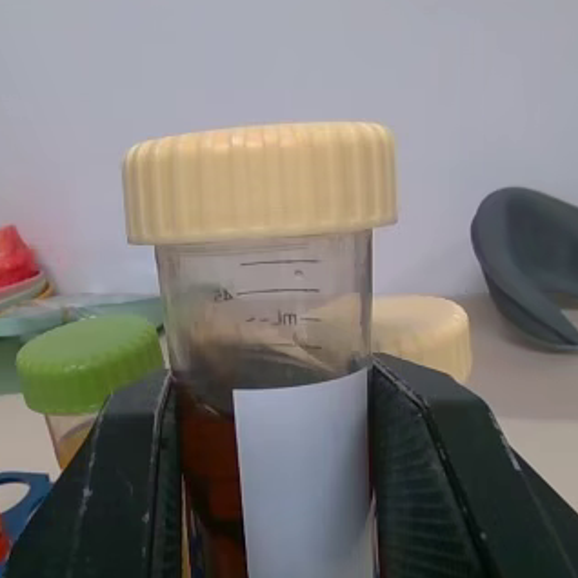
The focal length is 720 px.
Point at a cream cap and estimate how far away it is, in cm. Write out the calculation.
Pixel: (280, 179)
Edge pixels: (124, 190), (396, 173)
Size in the image = √((396 - 124)² + (190 - 173)²) = 273 px
Actual size ≈ 3.2 cm
Distance = focal length · actual size / size in the image = 720 · 3.2 / 273 = 8.4 cm
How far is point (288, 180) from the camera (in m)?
0.077
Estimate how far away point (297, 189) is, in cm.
7.7
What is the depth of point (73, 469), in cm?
7.1
